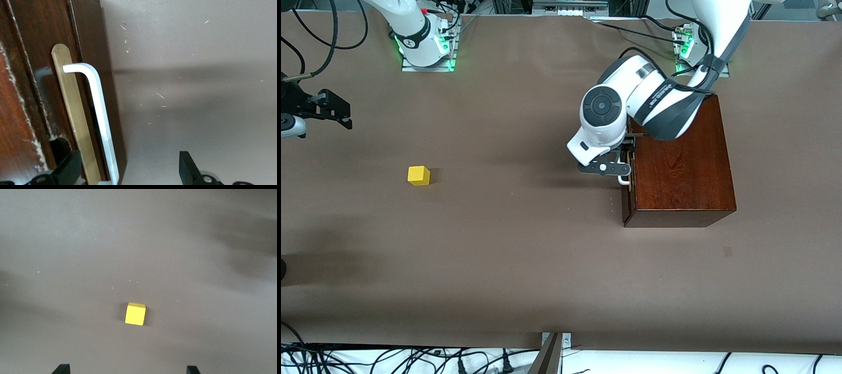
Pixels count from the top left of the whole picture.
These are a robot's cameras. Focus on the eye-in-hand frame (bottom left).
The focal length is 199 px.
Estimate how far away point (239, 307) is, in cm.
57.5
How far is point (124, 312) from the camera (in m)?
0.58
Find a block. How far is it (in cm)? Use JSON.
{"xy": [135, 314], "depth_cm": 53.4}
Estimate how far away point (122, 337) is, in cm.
59.6
